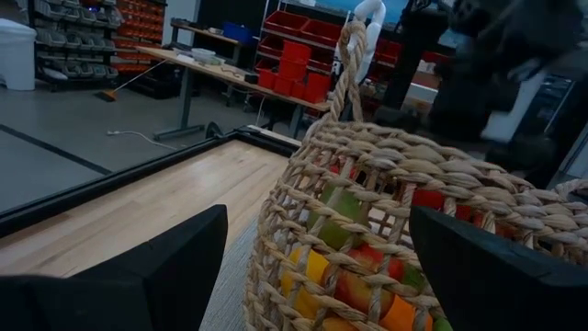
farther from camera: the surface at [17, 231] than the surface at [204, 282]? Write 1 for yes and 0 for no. 1
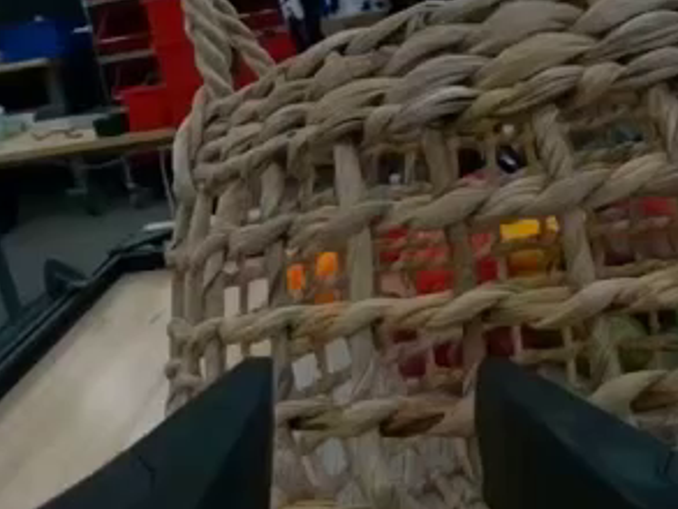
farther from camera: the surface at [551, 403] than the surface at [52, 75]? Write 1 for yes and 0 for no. 0
